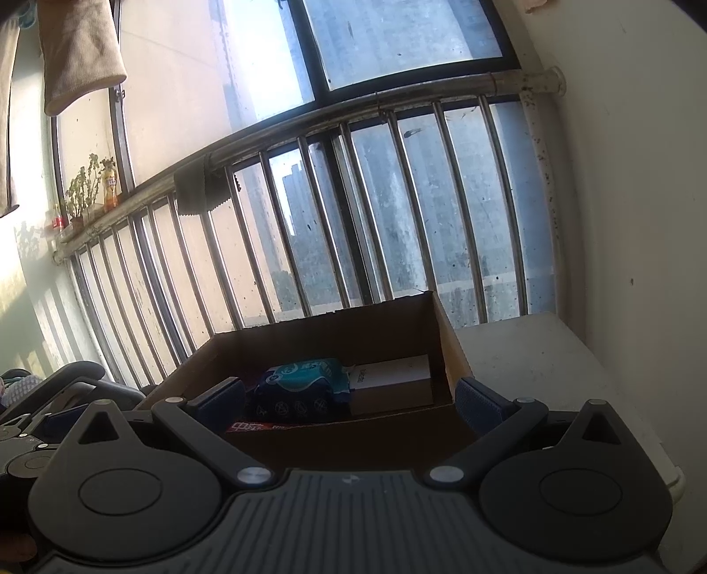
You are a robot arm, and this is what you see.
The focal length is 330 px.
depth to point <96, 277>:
42 in.
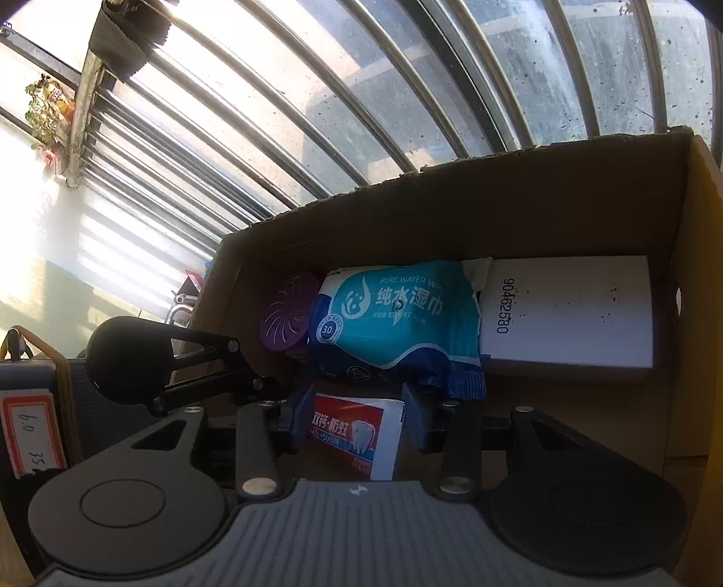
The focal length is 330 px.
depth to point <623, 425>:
5 in.
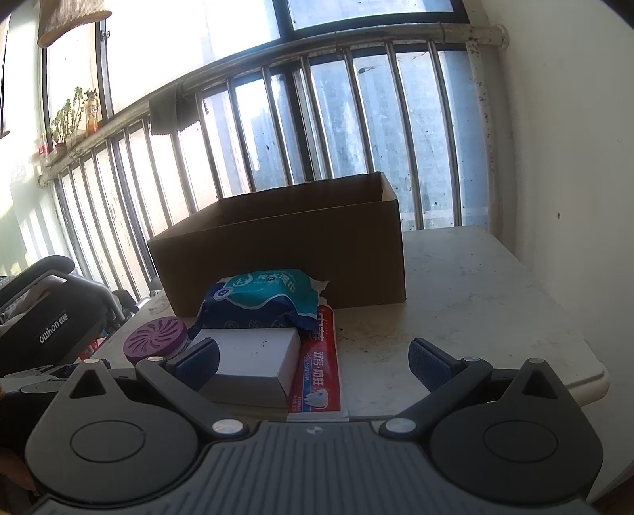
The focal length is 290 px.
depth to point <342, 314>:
11 in.
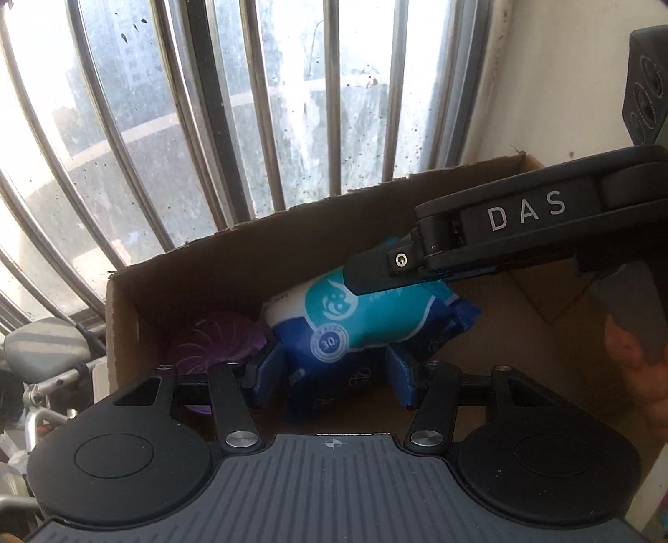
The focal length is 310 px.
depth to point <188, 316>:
7 in.
